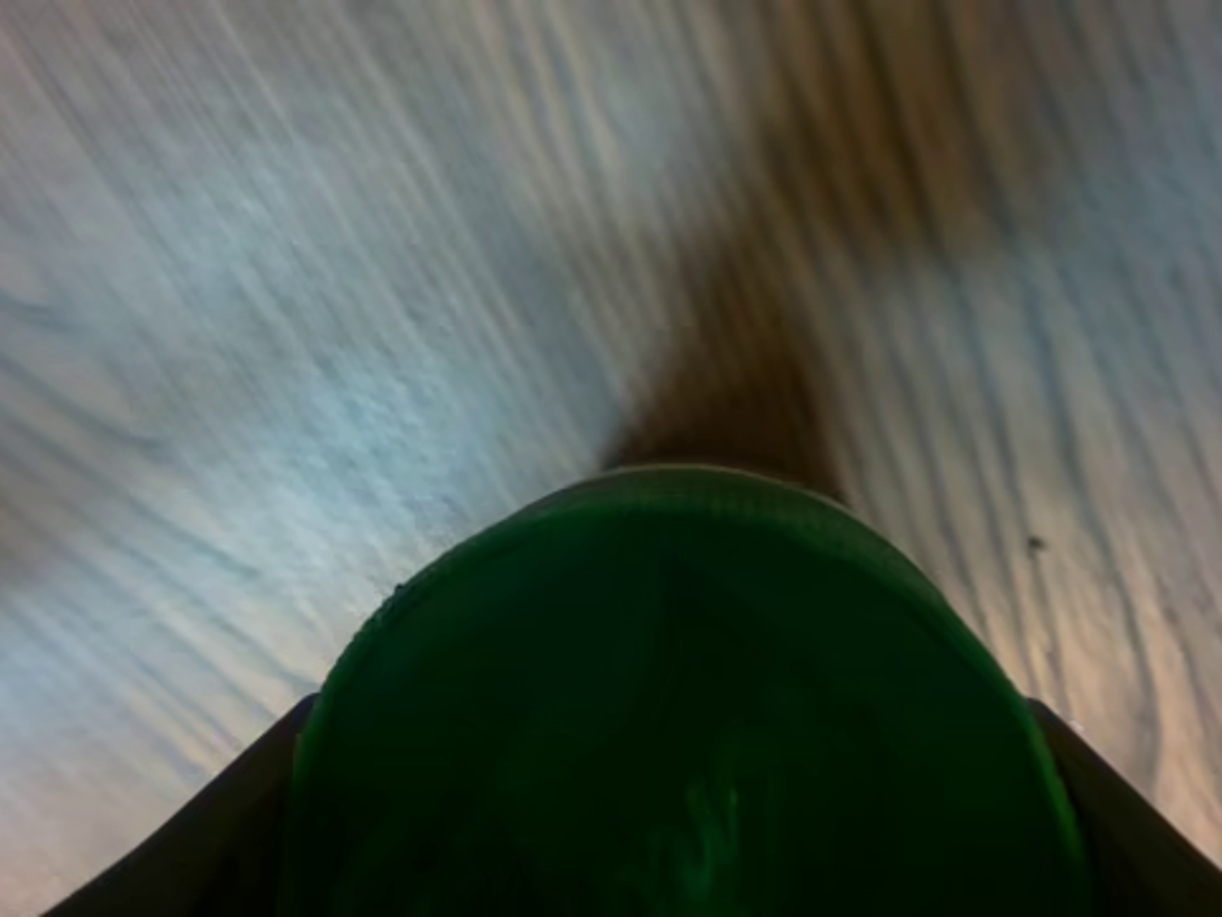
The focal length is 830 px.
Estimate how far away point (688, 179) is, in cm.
12.9
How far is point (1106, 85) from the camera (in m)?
0.12
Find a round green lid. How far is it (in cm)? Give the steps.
Position in the image: (673, 711)
Edges: (321, 693), (1013, 691)
Size in the image = sqrt((1013 - 321)**2 + (693 - 691)**2) = 692 px
Actual size ~ 5.9 cm
Distance = focal length * actual size / size in the image = 830 * 5.9 / 692 = 7.1 cm
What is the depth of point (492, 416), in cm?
15.3
